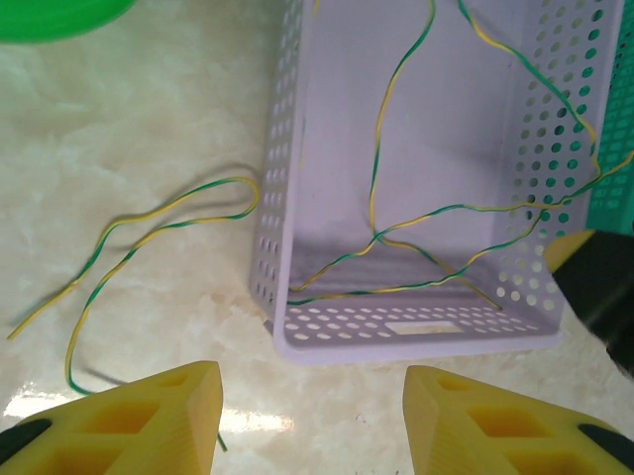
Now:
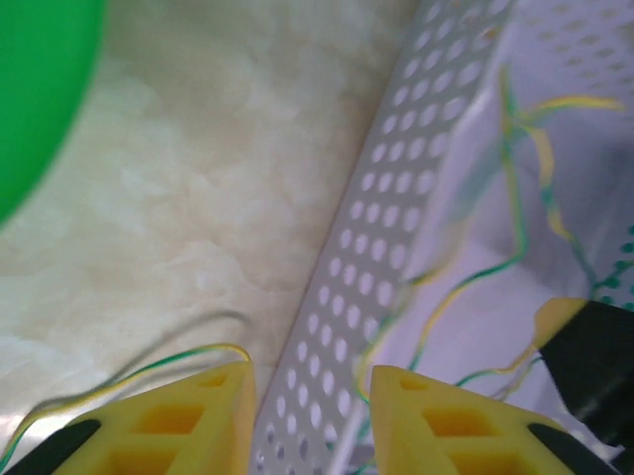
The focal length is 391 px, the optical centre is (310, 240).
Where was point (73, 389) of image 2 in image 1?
[137, 210]
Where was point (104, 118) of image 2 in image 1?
[151, 19]
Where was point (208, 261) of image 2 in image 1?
[224, 124]
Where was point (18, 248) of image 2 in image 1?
[100, 105]
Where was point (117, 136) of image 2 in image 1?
[159, 32]
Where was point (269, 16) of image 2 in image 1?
out of view
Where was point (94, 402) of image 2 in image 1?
[151, 221]
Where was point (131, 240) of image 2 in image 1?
[171, 105]
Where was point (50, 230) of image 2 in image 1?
[119, 94]
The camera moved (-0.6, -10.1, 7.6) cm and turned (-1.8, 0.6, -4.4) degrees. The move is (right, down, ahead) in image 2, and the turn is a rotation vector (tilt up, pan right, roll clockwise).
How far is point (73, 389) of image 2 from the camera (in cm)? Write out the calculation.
In image 1: (137, 210)
Lens distortion: small
Corrected for the turn = (137, 210) rotated by (1.8, -0.6, 4.4) degrees = (135, 184)
Shift in y = 184 - 389 = -205 px
Pixels from centre = 184 - 240 = -56 px
Depth = (focal length × move down - pixels from centre × move ahead) / shift = (391 × (-10.1) - (-56) × 7.6) / (-205) = (-3949.1 - (-425.6)) / (-205) = -3523.5 / (-205) = 17.2 cm
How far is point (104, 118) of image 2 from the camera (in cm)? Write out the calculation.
In image 1: (151, 19)
Lens distortion: small
Corrected for the turn = (151, 19) rotated by (1.8, -0.6, 4.4) degrees = (161, -11)
Shift in y = -11 - 118 = -129 px
Pixels from centre = -11 - 240 = -251 px
Depth = (focal length × move down - pixels from centre × move ahead) / shift = (391 × (-10.1) - (-251) × 7.6) / (-129) = (-3949.1 - (-1907.6)) / (-129) = -2041.5 / (-129) = 15.8 cm
